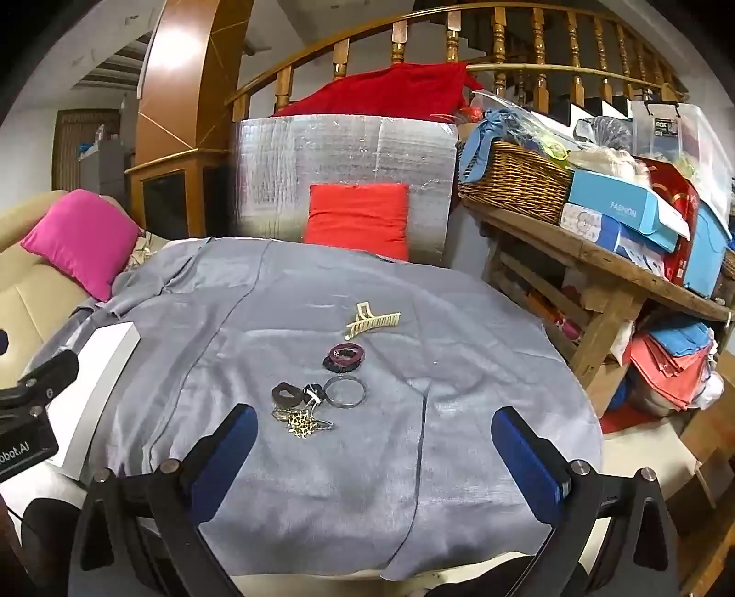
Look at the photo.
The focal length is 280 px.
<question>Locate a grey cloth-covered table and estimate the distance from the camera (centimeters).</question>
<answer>(459, 321), 62.9 cm</answer>
